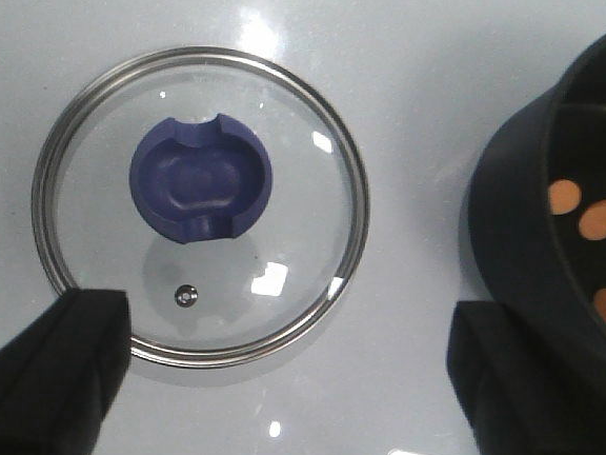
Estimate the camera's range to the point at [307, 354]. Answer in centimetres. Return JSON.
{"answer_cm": 27.4}

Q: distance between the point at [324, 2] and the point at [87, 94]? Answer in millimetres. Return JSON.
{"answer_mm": 148}

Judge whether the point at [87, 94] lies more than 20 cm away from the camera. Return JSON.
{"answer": true}

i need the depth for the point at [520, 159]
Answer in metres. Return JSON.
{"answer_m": 0.234}

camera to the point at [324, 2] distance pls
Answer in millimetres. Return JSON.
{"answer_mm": 309}

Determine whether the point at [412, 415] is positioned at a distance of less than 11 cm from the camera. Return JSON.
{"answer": false}

